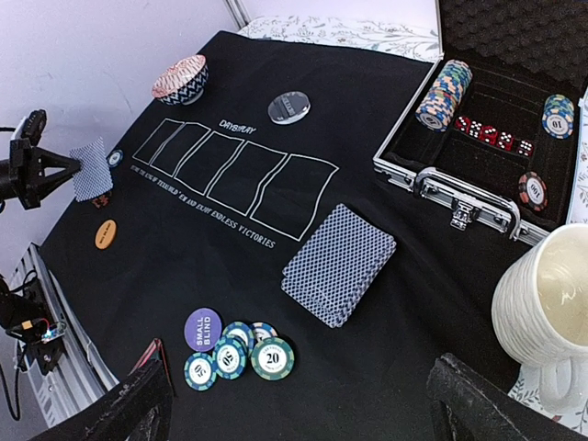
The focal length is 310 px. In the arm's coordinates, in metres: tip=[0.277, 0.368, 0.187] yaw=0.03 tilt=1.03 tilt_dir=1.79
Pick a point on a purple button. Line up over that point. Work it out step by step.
Purple button: pixel (203, 330)
Spot straight below the gripper: (361, 385)
Offset right in the image ≈ -0.154 m
Offset up in the image ≈ 0.059 m
Image right, in the arm's axes = (cos(yaw), sin(yaw)) = (cos(0.03), sin(0.03)) = (1.000, 0.030)
Image up, in the arm's axes = (-sin(yaw), cos(yaw)) = (-0.030, 1.000)
Move = offset right · image right + offset up · image up = -0.154 · (1.000, 0.030) + 0.059 · (-0.030, 1.000) = (-0.156, 0.054) m
Target = tip + move = (0.277, 0.368) + (-0.156, 0.054) = (0.121, 0.422) m
Distance to move = √((-0.156)² + 0.054²) = 0.165 m
Lined up before moving (within 0.02 m)? 0.165 ≥ 0.02, so no
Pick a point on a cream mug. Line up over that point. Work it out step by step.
Cream mug: pixel (552, 289)
Spot straight below the gripper: (361, 385)
Offset right in the image ≈ 0.184 m
Offset up in the image ≈ 0.049 m
Image right, in the arm's axes = (cos(yaw), sin(yaw)) = (cos(0.03), sin(0.03)) = (1.000, 0.030)
Image up, in the arm's axes = (-sin(yaw), cos(yaw)) = (-0.030, 1.000)
Move = offset right · image right + offset up · image up = 0.184 · (1.000, 0.030) + 0.049 · (-0.030, 1.000) = (0.183, 0.055) m
Target = tip + move = (0.277, 0.368) + (0.183, 0.055) = (0.460, 0.423) m
Distance to move = √(0.183² + 0.055²) = 0.191 m
Lined up before moving (within 0.02 m)? 0.191 ≥ 0.02, so no
